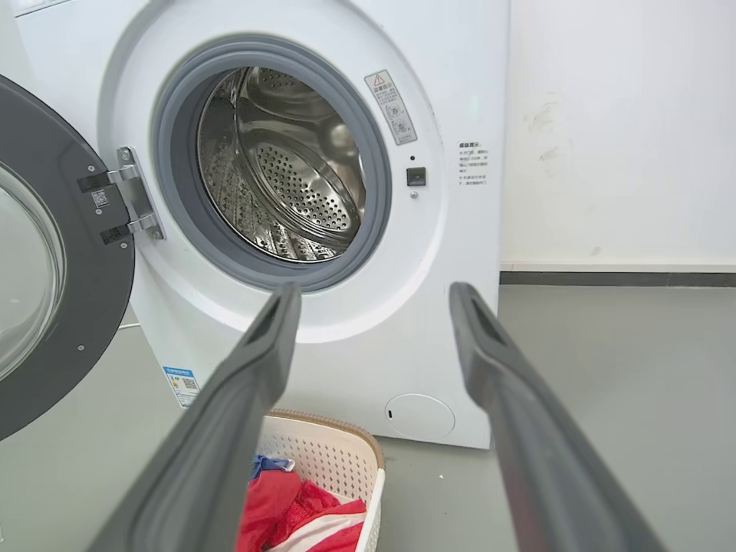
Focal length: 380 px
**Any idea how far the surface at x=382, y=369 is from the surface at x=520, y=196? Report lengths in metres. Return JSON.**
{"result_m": 0.669}

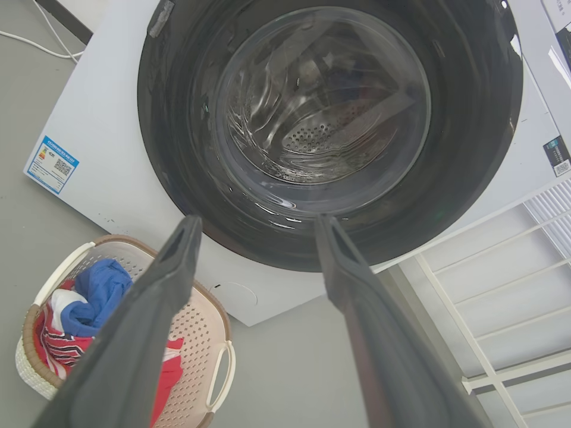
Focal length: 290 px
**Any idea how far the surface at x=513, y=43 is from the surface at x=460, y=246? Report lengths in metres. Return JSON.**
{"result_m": 1.690}

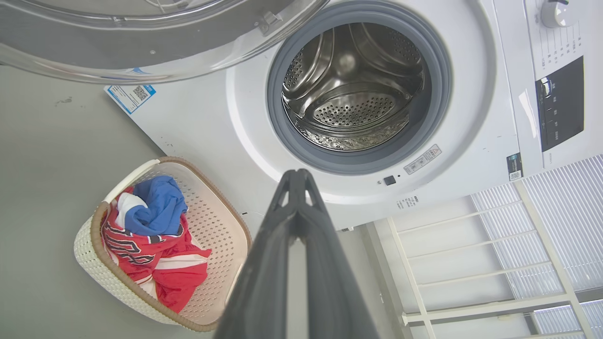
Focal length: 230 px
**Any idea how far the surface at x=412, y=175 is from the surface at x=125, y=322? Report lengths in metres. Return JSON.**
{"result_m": 0.657}

